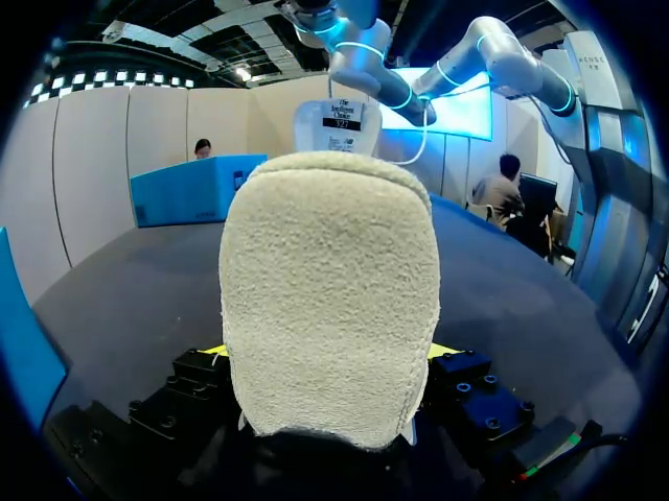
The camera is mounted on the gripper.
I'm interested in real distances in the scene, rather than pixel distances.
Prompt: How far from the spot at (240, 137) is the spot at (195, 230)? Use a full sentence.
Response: The vector from the spot at (195, 230) to the spot at (240, 137) has a length of 2.548 m.

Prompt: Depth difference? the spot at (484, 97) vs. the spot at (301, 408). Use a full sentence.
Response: Seen from the camera, the spot at (484, 97) lies further off than the spot at (301, 408) by about 1.056 m.

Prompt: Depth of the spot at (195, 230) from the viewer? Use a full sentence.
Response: From the viewpoint of this photo, the spot at (195, 230) is 0.386 m away.

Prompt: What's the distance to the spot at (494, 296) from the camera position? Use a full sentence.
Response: The range from the camera to the spot at (494, 296) is 0.194 m.

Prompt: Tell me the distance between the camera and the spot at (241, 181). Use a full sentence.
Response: From where the picture was taken, the spot at (241, 181) is about 0.507 m away.

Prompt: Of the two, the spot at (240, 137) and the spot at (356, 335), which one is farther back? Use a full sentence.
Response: Of the two, the spot at (240, 137) and the spot at (356, 335), the farther is the spot at (240, 137).

